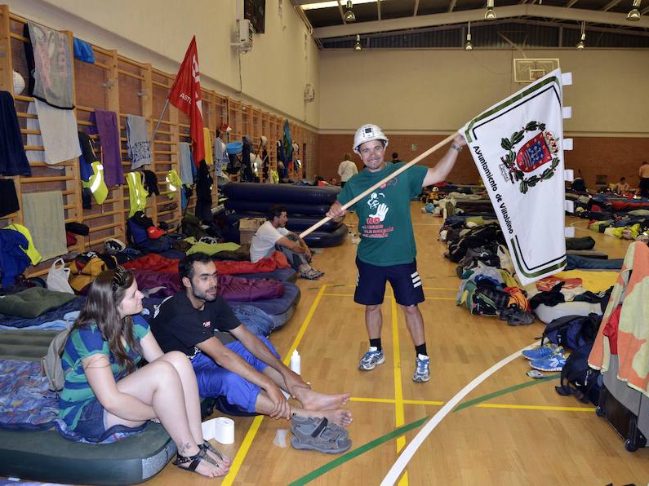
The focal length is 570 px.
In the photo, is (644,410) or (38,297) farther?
(38,297)

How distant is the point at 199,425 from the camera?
313 centimetres

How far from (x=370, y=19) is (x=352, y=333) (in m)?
19.4

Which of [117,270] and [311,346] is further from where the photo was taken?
[311,346]

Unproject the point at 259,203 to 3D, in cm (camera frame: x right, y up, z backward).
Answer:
(-122, 74, -1067)

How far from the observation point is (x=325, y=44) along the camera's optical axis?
81.1ft

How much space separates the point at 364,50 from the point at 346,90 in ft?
6.03

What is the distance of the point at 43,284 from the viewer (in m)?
5.60

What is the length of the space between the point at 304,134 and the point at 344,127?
13.1 feet

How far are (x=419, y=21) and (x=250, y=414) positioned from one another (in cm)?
2164

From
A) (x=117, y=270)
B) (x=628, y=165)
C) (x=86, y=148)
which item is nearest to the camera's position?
(x=117, y=270)

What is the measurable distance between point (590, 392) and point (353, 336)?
2252 mm

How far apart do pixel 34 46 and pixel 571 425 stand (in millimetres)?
5624

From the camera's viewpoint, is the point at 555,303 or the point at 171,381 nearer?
the point at 171,381

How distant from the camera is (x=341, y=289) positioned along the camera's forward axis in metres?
7.51

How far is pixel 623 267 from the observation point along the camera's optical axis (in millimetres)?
3591

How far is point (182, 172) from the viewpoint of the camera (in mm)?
9456

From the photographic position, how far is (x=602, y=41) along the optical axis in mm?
23644

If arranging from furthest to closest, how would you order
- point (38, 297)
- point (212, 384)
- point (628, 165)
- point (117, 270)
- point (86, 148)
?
1. point (628, 165)
2. point (86, 148)
3. point (38, 297)
4. point (212, 384)
5. point (117, 270)

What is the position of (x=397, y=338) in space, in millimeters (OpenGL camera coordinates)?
(712, -929, -5502)

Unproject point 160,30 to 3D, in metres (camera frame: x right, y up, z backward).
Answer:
(-2.42, 3.13, -8.39)

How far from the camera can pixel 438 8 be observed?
861 inches

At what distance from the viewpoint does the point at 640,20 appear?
21251 mm
